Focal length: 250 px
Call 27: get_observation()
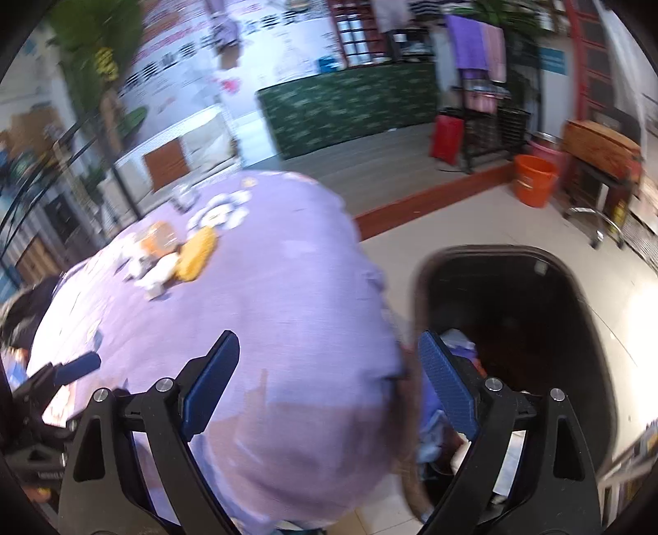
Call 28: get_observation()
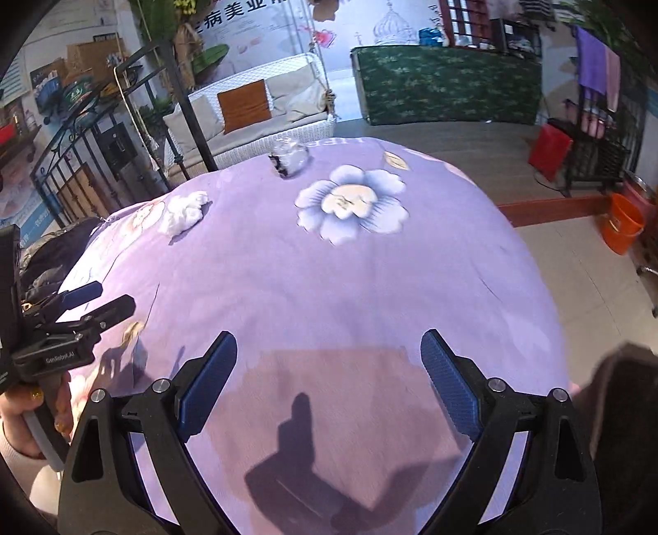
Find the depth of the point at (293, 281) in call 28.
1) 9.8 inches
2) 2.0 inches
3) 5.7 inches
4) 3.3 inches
1)
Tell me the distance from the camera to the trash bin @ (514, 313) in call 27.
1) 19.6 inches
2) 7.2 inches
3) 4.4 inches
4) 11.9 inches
4)
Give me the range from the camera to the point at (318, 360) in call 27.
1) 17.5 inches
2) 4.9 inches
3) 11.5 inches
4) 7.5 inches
4)
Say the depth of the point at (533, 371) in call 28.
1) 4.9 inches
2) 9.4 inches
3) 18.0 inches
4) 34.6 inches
1)
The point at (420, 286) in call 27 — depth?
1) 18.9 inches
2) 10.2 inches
2)
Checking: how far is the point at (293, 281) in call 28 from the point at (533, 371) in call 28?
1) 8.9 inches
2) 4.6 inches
1)
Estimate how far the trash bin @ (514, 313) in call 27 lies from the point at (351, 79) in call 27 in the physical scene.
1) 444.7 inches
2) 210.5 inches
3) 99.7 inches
3)
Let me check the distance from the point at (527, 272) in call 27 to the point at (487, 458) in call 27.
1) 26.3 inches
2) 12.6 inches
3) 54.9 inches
2)
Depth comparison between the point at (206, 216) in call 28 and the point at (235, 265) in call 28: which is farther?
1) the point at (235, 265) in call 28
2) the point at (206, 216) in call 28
2)
